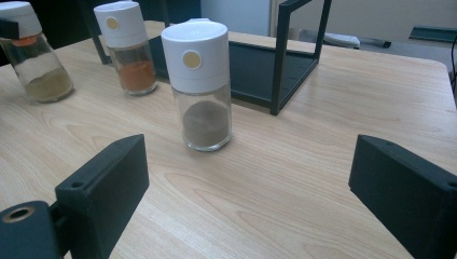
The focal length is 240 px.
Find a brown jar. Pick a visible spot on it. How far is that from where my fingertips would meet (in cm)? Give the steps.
Where the fingertips would meet: pixel (246, 143), depth ≈ 11.2 cm
Brown jar: pixel (202, 81), depth ≈ 22.1 cm
Ahead = object depth - fingertip depth = 22.1 - 11.2 = 10.9 cm
Right of the fingertips ≈ -3.3 cm
Down from the fingertips ≈ -5.2 cm
Total distance = sqrt(ahead^2 + right^2 + down^2) = sqrt(10.9^2 + (-3.3)^2 + (-5.2)^2) = 12.5 cm
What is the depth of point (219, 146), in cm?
27.8
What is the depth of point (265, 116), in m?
0.340
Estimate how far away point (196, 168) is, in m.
0.265
